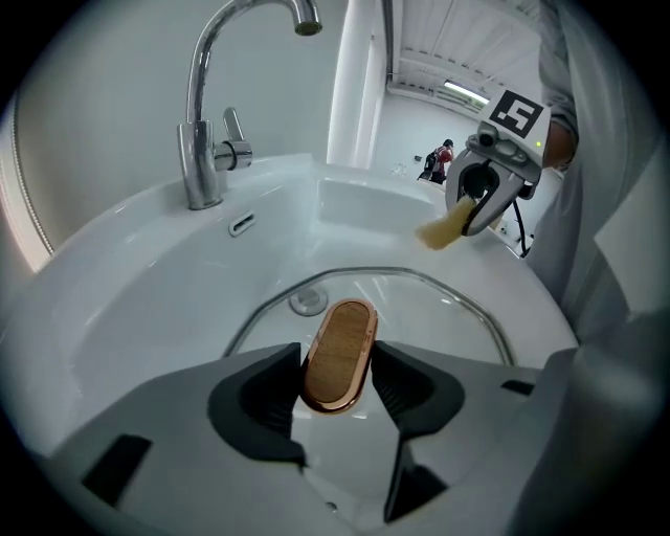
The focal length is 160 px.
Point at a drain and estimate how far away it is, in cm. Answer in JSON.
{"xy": [306, 303], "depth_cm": 25.2}
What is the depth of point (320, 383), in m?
0.071
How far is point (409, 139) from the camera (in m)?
2.911
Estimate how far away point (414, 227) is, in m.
0.410
